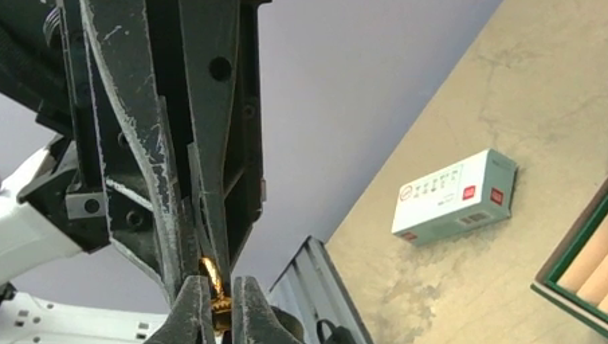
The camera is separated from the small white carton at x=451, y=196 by 0.523 metres.
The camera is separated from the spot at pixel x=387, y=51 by 0.711 metres.
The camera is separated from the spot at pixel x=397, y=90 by 0.730 metres.
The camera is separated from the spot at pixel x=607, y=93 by 0.487 metres.
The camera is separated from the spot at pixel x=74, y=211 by 0.222 metres.
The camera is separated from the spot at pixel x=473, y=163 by 0.523 metres.
